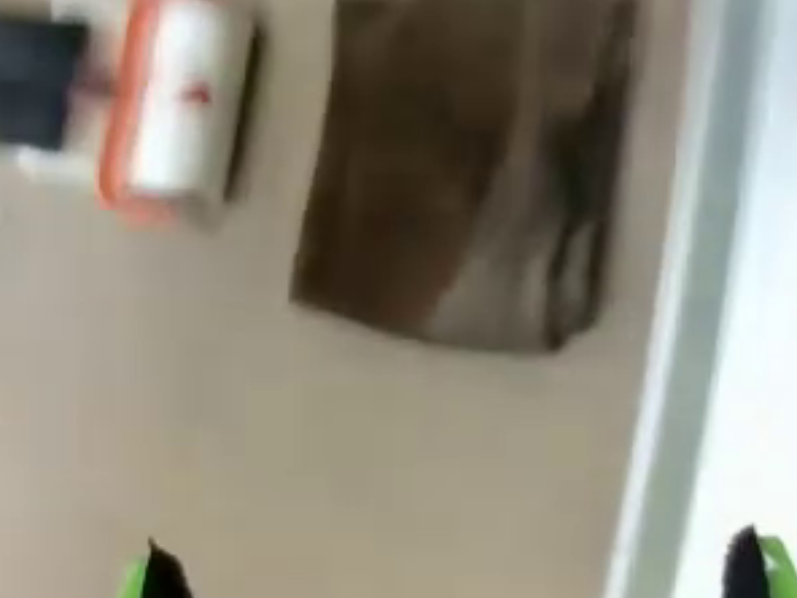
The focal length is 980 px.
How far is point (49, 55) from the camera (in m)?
0.50
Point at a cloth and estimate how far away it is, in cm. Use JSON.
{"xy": [456, 219], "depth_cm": 41.9}
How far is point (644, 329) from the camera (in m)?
0.37
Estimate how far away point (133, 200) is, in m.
0.51
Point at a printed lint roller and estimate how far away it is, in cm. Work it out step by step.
Position in the image: (168, 146)
Edges: (114, 93), (239, 116)
Size in the image = sqrt((239 - 114)^2 + (116 - 93)^2) = 127 px
Actual size ≈ 6.9 cm
Distance = focal length * actual size / size in the image = 980 * 6.9 / 127 = 53.2 cm
